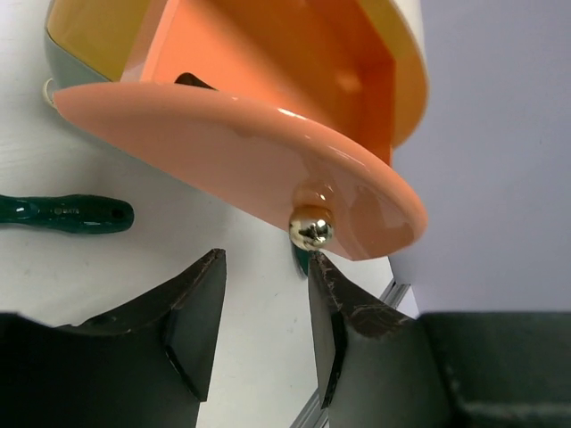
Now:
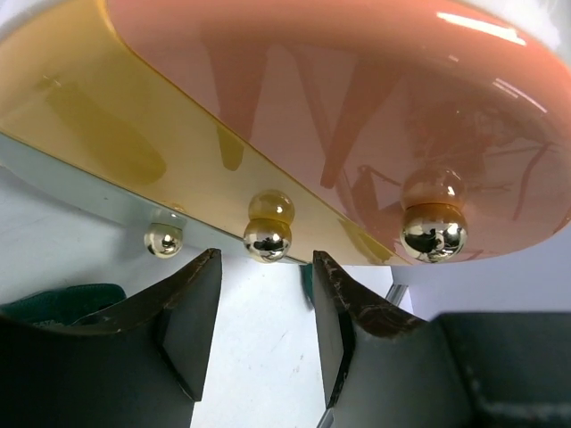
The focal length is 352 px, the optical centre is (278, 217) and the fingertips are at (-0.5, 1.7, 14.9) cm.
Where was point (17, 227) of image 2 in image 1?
[56, 153]
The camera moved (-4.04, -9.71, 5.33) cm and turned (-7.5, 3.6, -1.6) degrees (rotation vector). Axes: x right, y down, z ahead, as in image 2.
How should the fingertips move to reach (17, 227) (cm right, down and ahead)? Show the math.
Match in image 1: (56, 153)
Lens distortion: small
With the camera's turn undone = (56, 153) rotated by (7.5, -3.6, 1.6) degrees = (18, 93)
Parallax in y = 93 − 227 = -134 px
Pixels from centre = 93 − 217 = -124 px
Depth = (focal length × move down − pixels from centre × move ahead) ÷ parallax = (352 × (-9.71) − (-124) × 5.33) ÷ (-134) = (-3417.92 − (-660.92)) ÷ (-134) = -2757 ÷ (-134) = 20.6 cm
Right of the camera ≈ -15.6 cm
Down from the camera ≈ 0.6 cm
Offset = (right, down, depth) − fingertips = (-15.6, 0.6, 20.6) − (-0.5, 1.7, 14.9) = (-15.1, -1.1, 5.7) cm
Between the fingers? no
